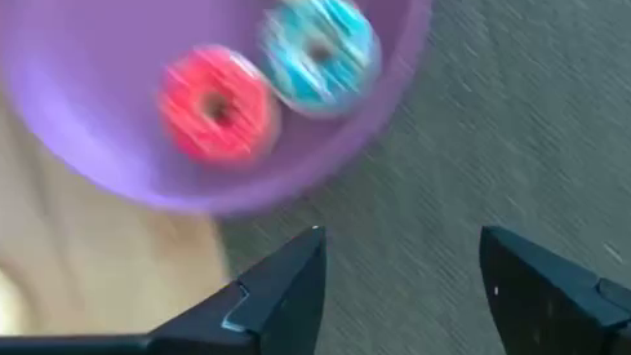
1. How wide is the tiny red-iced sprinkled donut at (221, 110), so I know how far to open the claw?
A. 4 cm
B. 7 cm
A. 4 cm
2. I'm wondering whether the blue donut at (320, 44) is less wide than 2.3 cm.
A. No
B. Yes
A. No
